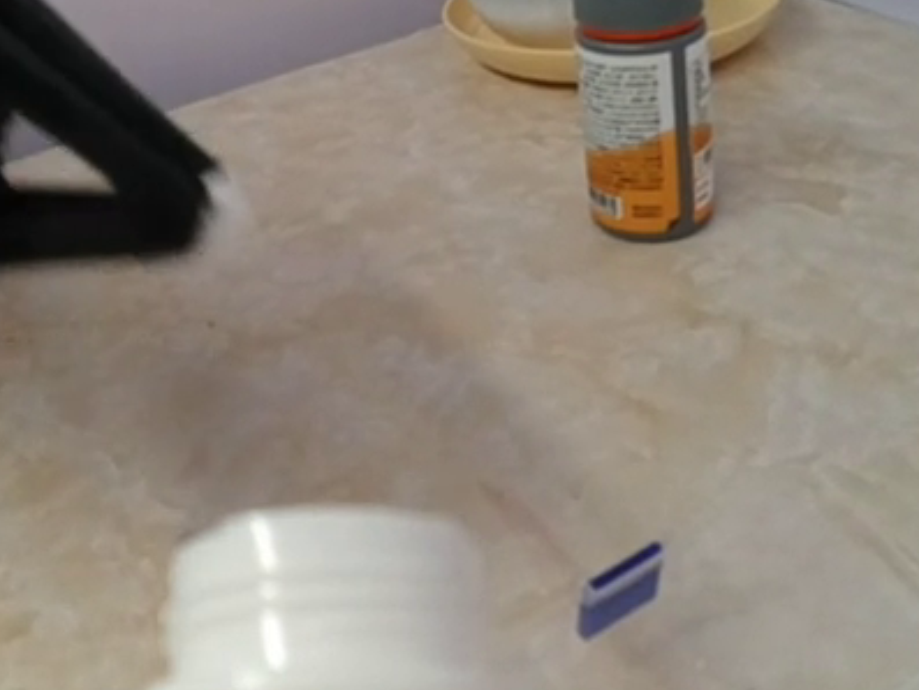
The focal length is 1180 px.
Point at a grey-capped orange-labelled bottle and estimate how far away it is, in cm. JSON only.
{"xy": [640, 3], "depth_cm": 42.6}
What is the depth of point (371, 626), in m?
0.078
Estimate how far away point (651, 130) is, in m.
0.451
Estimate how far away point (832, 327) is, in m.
0.405
